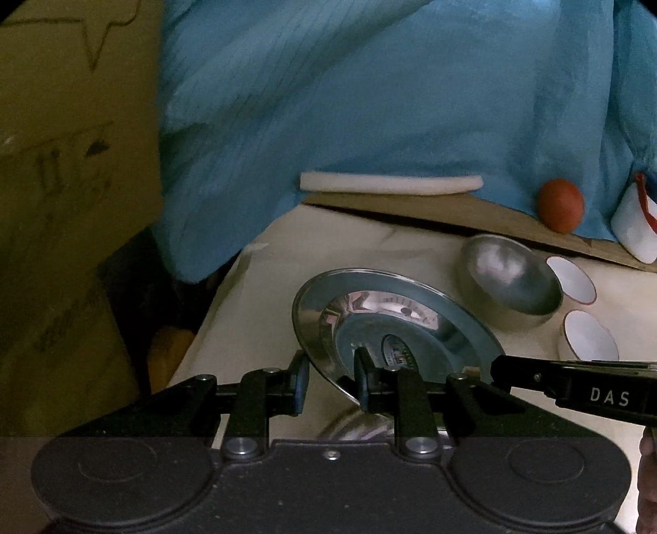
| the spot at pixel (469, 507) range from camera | 4.0 centimeters |
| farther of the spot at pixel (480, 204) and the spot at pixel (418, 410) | The spot at pixel (480, 204) |
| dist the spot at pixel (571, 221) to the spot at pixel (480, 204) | 13.8 centimeters |
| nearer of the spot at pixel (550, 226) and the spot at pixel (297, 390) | The spot at pixel (297, 390) |
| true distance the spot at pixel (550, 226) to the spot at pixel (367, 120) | 28.0 centimeters |
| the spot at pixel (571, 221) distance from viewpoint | 31.2 centimeters |
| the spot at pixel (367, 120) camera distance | 31.2 centimeters |
